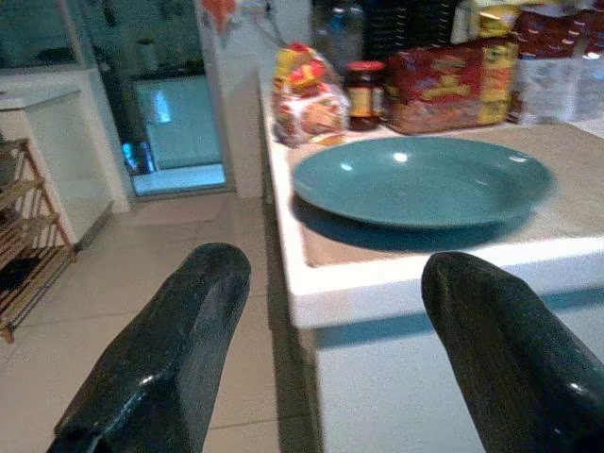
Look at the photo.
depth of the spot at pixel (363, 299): 26.9 centimeters
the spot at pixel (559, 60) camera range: 54.1 centimeters
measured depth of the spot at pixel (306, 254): 30.7 centimeters
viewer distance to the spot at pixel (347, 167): 42.7 centimeters
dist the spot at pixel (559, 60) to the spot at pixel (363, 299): 50.9 centimeters
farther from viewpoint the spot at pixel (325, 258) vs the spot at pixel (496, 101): the spot at pixel (496, 101)
